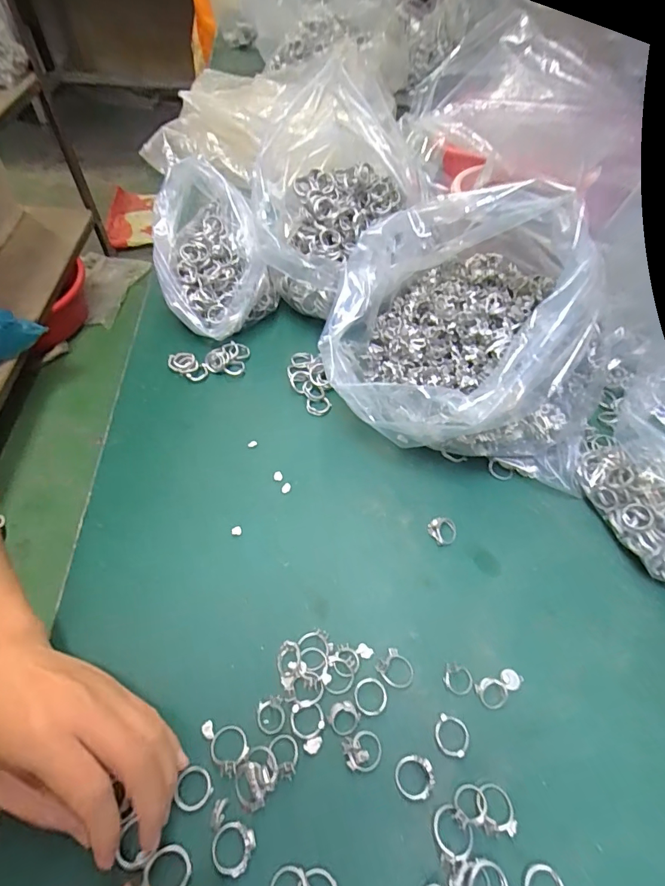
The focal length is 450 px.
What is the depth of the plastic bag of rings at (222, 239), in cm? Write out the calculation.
Opposite edges: (176, 163), (232, 336)
Actual span ≈ 18.4 cm
Apparent span = √((232 − 176)² + (336 − 163)²) = 182 px
Depth = focal length × actual span / apparent span = 450 × 18.4 / 182 = 45.5 cm
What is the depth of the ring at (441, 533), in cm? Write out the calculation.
Opposite edges: (441, 517), (441, 547)
Actual span ≈ 2.4 cm
Apparent span = 547 − 517 = 30 px
Depth = focal length × actual span / apparent span = 450 × 2.4 / 30 = 36.0 cm
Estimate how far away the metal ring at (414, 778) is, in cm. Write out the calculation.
Opposite edges: (414, 754), (414, 802)
Actual span ≈ 2.8 cm
Apparent span = 802 − 754 = 48 px
Depth = focal length × actual span / apparent span = 450 × 2.8 / 48 = 26.2 cm
